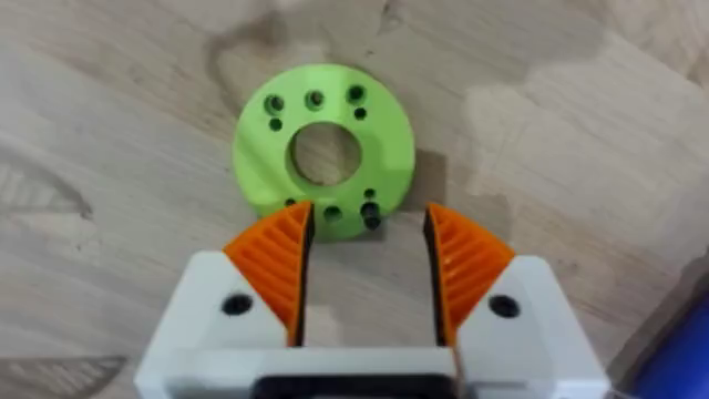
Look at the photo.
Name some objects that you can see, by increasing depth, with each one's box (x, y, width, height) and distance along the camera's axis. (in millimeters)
black screw: [222, 294, 31, 22], 113 mm
green ring: [233, 64, 182, 177], 194 mm
black screw: [360, 202, 21, 29], 199 mm

